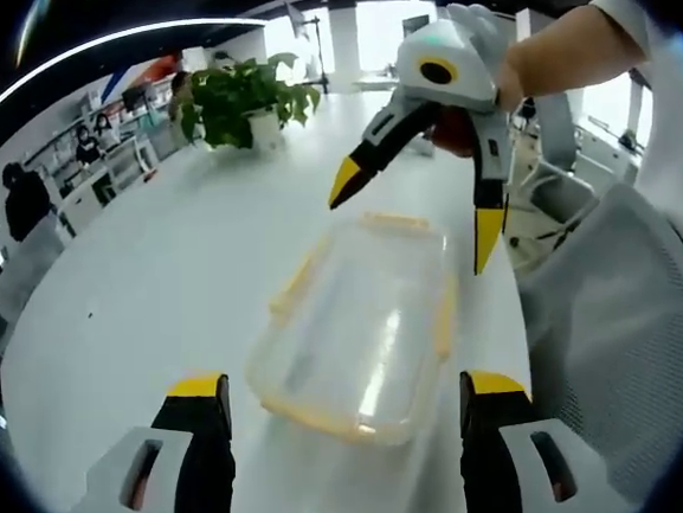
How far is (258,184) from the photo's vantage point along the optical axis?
1.568 feet

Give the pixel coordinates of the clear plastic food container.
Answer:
[360, 327]

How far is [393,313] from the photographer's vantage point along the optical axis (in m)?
0.23

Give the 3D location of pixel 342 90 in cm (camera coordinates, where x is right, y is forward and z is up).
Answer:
(1.4, 458.0, 357.7)

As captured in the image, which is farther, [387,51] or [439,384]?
[387,51]

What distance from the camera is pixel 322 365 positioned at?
0.661ft

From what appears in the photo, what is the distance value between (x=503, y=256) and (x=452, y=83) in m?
0.23

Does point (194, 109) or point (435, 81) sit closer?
point (435, 81)

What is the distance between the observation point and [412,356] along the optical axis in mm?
199

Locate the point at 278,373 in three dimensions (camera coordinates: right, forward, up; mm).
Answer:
(-55, 198, -102)

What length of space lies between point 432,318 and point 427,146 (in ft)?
1.41

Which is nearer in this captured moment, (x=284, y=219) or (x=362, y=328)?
(x=362, y=328)

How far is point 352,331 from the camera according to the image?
22.4cm

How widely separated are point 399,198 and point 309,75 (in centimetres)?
206.8

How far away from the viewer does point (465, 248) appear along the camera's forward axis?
0.29m

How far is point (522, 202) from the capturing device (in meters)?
1.60

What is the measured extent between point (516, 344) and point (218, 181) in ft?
2.05

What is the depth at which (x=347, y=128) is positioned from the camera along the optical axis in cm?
72.4

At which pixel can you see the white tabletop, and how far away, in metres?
[161, 282], 0.294 metres
